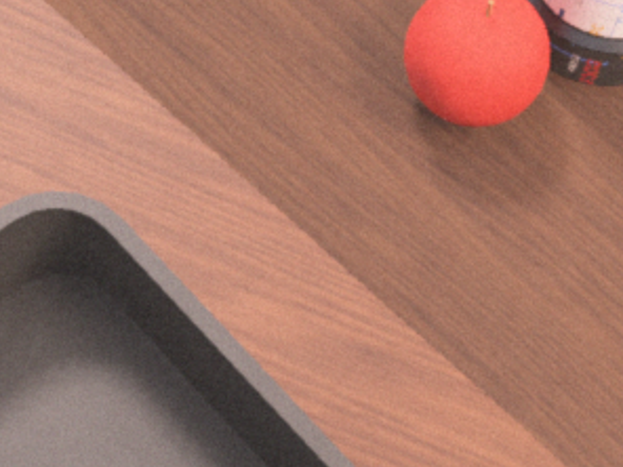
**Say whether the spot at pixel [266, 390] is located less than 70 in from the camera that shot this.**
Yes.

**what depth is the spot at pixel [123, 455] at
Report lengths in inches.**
29.8 in.

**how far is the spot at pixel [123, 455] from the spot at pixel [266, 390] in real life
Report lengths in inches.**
3.1 in.

